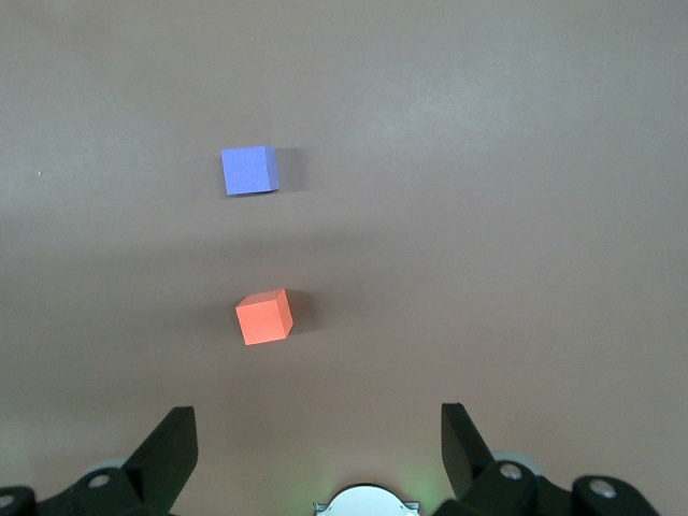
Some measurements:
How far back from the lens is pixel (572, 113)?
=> Approximately 0.573 m.
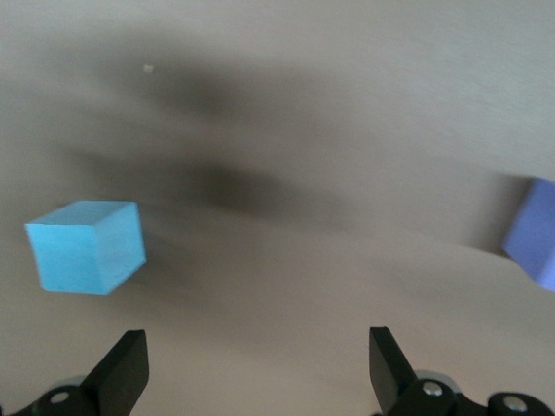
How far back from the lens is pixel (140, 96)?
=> Approximately 0.308 m.
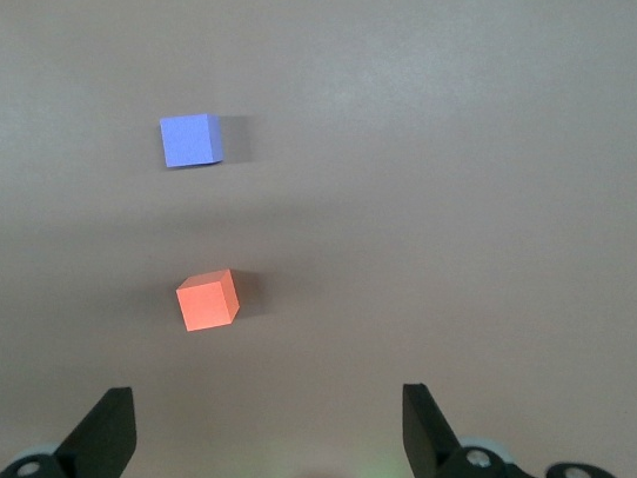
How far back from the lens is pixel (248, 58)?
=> Approximately 0.585 m.
